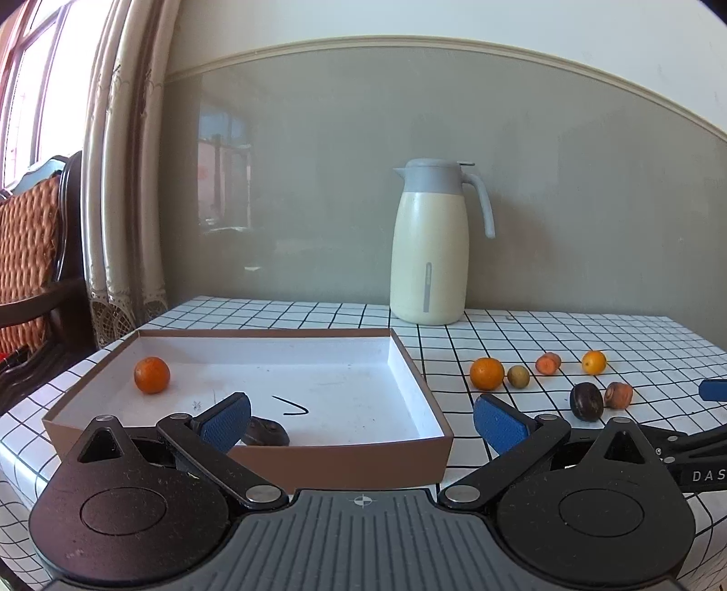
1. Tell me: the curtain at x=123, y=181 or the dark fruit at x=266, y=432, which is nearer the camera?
The dark fruit.
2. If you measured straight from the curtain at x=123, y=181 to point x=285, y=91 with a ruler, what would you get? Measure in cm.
About 39.2 centimetres.
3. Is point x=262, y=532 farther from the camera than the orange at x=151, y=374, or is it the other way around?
The orange at x=151, y=374.
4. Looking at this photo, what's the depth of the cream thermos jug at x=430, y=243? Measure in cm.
About 51.3 centimetres.
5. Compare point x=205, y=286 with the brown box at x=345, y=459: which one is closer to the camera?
The brown box at x=345, y=459.
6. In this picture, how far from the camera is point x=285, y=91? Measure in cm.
About 58.2 centimetres.
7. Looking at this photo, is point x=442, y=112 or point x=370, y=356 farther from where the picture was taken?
Point x=442, y=112.
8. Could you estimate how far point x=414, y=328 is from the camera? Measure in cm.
About 54.5 centimetres.
